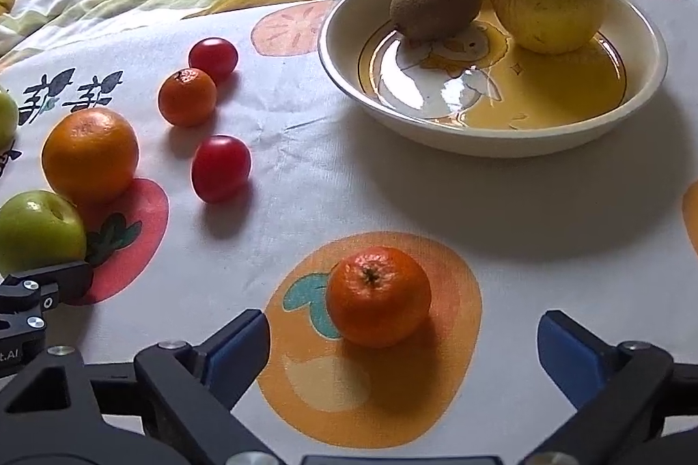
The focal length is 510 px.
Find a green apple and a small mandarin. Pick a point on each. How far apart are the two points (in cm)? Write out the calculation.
Green apple: pixel (37, 231), depth ≈ 19.3 cm
Small mandarin: pixel (378, 298), depth ≈ 17.6 cm
Offset in the image plane ≈ 16.2 cm
Depth offset = 19.3 - 17.6 = 1.7 cm
Distance = √(offset in the image plane² + depth offset²) = √(16.2² + 1.7²) = 16.3 cm
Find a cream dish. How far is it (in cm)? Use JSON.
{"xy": [495, 143], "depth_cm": 21.6}
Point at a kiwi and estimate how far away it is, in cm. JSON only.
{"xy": [436, 3], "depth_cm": 29.3}
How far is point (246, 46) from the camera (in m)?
0.346
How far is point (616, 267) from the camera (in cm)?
20.5
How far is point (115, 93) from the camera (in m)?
0.330
